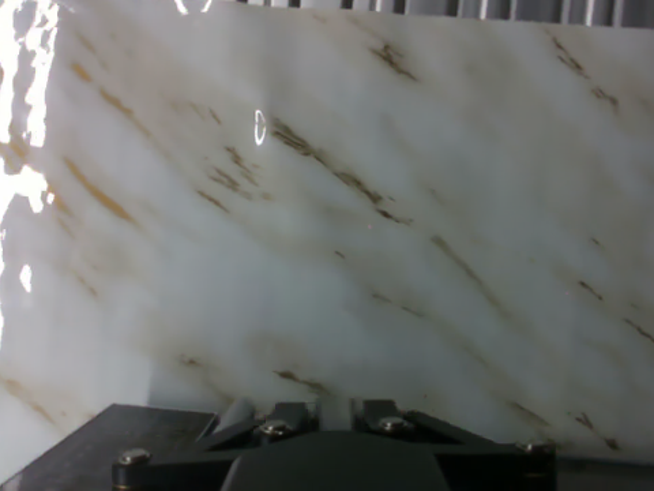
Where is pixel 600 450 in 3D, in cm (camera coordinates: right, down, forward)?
(21.0, 15.7, 47.0)

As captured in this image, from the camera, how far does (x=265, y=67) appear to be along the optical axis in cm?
47.1

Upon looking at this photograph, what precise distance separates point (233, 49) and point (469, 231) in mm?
227

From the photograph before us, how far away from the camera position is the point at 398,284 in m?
0.473

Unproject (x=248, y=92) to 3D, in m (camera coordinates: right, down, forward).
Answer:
(-0.060, -0.117, 0.472)

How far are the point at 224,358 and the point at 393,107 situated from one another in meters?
0.233

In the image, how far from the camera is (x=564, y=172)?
1.526 feet

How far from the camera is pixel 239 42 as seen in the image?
47.1cm

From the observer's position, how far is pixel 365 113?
0.469 meters

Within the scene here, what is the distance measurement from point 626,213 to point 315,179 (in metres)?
0.238

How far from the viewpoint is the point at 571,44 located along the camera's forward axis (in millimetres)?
461

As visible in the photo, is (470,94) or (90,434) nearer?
(90,434)

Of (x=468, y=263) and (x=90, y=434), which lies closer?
(x=90, y=434)

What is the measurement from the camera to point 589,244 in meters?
0.466

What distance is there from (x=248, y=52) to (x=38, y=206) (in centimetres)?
20.0

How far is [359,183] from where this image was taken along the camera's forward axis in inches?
18.57

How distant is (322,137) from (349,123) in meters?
0.023

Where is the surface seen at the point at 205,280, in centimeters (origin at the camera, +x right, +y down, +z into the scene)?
(-9.4, 2.7, 47.9)

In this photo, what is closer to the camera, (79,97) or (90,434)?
(90,434)

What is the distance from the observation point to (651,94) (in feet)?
1.510

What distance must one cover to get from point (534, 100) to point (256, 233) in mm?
235
